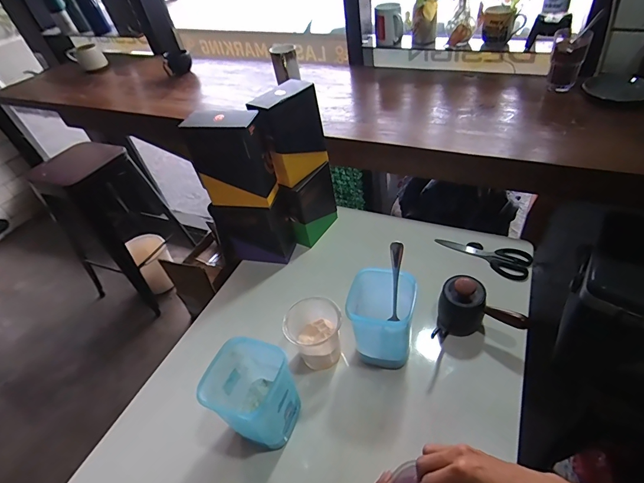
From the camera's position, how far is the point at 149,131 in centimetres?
145.9

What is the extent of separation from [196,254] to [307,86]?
1332mm

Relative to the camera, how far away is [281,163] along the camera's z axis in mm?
692

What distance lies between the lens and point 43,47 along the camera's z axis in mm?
1579

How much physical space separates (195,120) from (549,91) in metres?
0.763

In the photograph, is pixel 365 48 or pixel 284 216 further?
pixel 365 48

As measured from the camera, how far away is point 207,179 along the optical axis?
679 millimetres

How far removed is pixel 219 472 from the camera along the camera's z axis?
519mm

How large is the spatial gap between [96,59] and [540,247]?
64.55 inches

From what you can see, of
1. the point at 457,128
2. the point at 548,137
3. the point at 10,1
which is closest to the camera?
the point at 548,137

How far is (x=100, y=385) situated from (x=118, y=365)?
0.094 m

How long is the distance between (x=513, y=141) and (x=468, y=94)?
0.766 ft

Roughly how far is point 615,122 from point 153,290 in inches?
72.99

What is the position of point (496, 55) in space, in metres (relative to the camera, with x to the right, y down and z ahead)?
(0.469, -0.499, 0.948)

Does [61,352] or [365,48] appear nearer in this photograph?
[365,48]

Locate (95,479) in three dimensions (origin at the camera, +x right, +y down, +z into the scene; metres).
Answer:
(-0.323, 0.343, 0.572)

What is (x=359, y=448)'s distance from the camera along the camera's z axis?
1.707 ft

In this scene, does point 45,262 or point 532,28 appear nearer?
point 532,28

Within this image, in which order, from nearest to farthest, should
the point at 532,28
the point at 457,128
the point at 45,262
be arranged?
1. the point at 457,128
2. the point at 532,28
3. the point at 45,262

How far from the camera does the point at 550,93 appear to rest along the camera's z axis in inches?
31.51

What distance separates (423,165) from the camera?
0.768 meters

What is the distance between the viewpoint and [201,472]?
0.523m

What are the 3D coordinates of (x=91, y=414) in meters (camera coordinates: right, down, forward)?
(-0.892, 0.677, 1.551)
